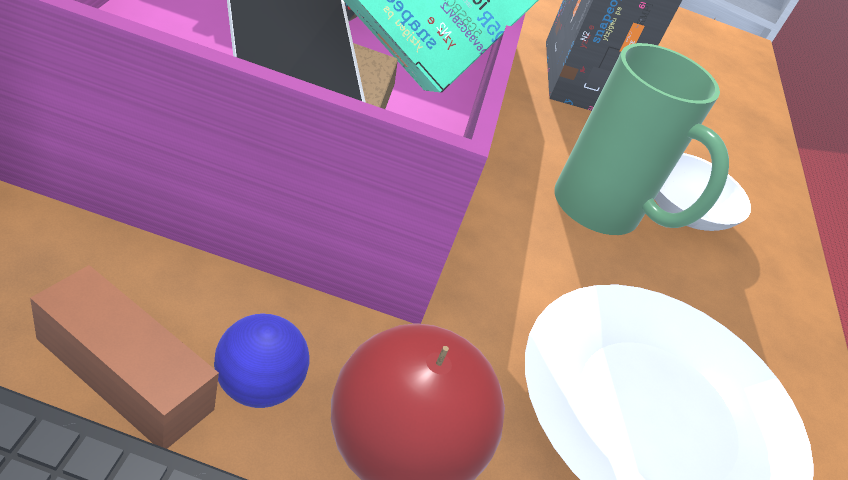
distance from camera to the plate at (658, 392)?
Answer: 415 millimeters
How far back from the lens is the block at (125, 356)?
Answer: 316 millimeters
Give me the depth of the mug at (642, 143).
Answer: 460 millimeters
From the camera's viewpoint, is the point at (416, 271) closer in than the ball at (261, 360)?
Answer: no
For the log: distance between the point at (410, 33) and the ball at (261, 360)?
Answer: 206 millimeters
